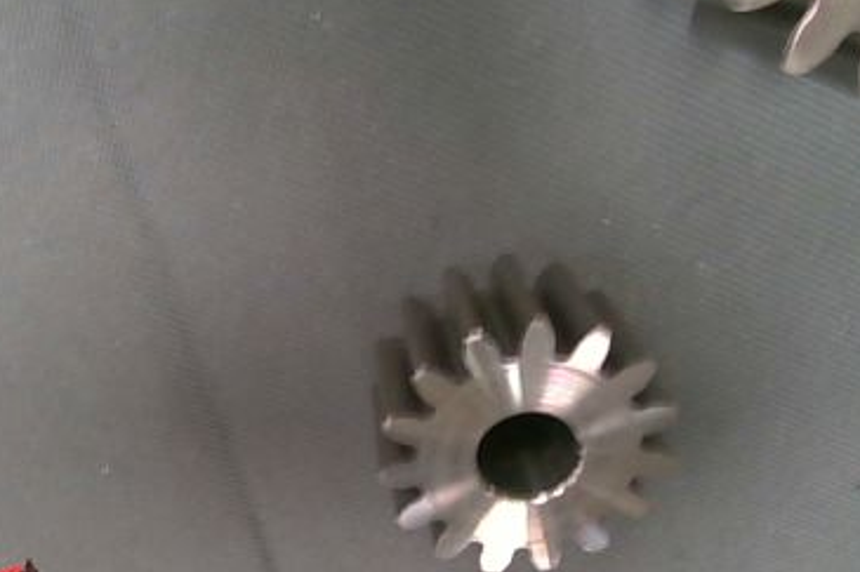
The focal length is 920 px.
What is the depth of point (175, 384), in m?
0.16
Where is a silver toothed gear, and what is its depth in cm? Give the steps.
Location: (519, 441)
Endpoints: (406, 313), (606, 530)
Apparent span = √((606 - 406)² + (530 - 313)²) = 295 px
Physical span ≈ 4.8 cm
Distance = focal length × physical span / apparent span = 920 × 4.8 / 295 = 15.0 cm
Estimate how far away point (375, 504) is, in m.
0.17
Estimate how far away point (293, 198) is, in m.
0.14
